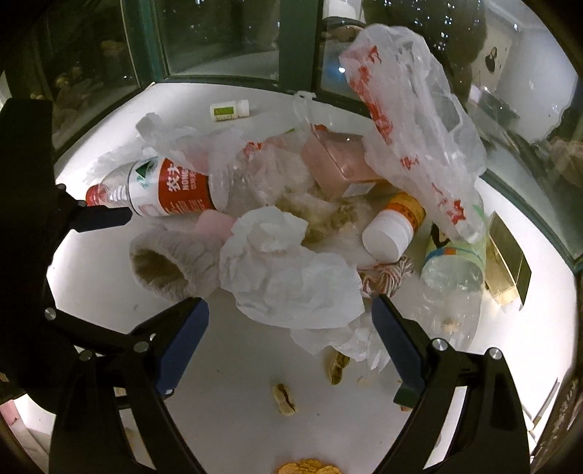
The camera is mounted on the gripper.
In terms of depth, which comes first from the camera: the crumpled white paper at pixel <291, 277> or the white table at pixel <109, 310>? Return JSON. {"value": "crumpled white paper"}
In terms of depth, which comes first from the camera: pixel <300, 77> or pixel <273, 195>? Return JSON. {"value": "pixel <273, 195>"}
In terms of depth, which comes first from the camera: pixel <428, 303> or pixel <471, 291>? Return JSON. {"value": "pixel <471, 291>"}
